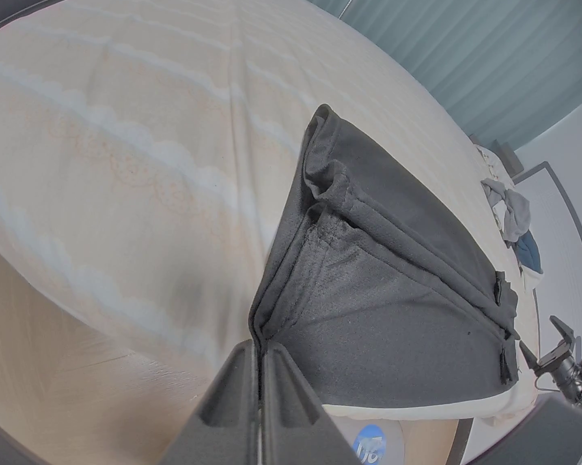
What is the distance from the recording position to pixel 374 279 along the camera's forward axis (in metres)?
0.138

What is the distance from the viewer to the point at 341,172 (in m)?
0.128

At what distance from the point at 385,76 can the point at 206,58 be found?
515 mm

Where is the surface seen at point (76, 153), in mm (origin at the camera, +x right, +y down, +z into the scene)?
(-104, -41, 68)

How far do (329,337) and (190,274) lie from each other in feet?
0.265

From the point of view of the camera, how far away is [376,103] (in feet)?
0.978

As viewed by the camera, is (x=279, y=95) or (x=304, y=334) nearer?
(x=304, y=334)

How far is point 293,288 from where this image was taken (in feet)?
0.349

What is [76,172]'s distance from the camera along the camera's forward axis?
0.217 ft

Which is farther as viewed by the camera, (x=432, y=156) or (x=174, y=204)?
(x=432, y=156)

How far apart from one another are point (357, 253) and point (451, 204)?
0.872 ft

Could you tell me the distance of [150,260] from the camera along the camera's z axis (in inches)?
2.95

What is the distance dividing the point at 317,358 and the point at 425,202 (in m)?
0.190

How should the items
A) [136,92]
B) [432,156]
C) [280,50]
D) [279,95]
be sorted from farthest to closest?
[432,156], [280,50], [279,95], [136,92]

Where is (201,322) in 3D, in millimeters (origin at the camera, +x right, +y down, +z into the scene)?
(-37, 39, 81)

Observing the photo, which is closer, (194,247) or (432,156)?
(194,247)

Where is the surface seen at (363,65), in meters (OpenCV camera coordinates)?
(0.172, -0.366, 0.390)

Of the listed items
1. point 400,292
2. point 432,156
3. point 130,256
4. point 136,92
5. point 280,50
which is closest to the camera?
point 130,256

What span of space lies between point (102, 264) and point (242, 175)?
0.084m

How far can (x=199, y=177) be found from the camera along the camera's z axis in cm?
10.1

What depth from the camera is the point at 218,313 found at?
8.5 centimetres

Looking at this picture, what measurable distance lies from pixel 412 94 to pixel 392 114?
14.84 inches

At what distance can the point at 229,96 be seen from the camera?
0.456 ft
